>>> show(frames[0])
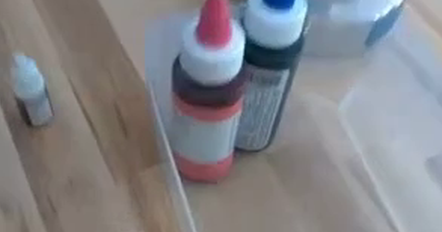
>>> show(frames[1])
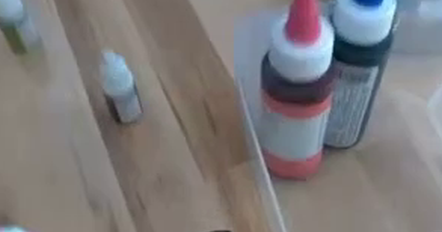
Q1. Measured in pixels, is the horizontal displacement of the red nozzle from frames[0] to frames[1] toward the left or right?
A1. right

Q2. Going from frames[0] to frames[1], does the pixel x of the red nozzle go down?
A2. no

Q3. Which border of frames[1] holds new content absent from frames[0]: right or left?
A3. left

